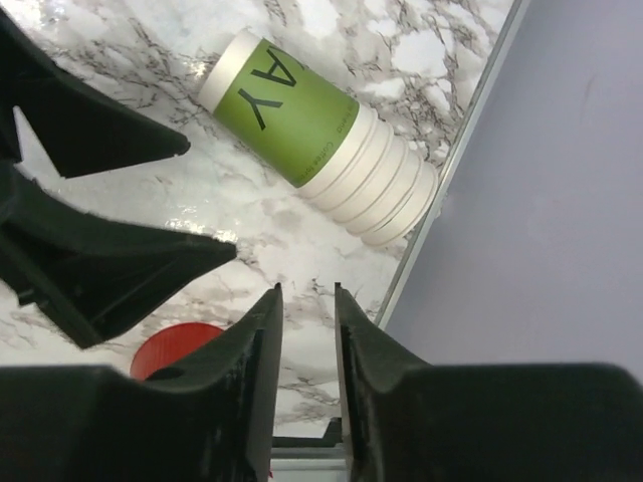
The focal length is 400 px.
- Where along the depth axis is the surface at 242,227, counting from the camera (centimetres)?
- The depth is 35.7cm.
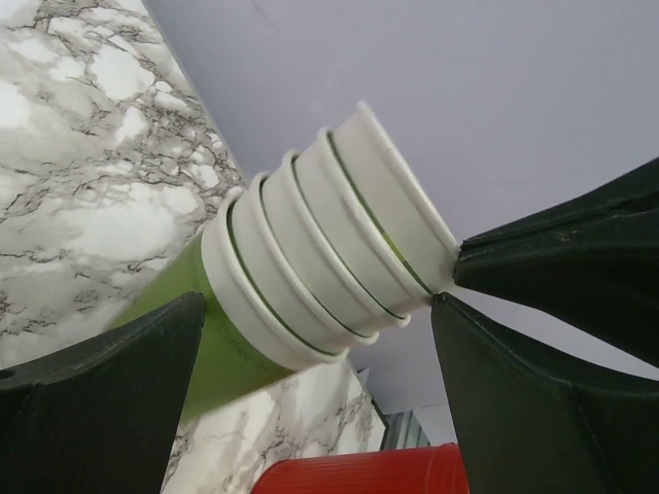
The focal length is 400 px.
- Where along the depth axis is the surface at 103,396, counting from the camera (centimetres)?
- The depth is 8.5cm.
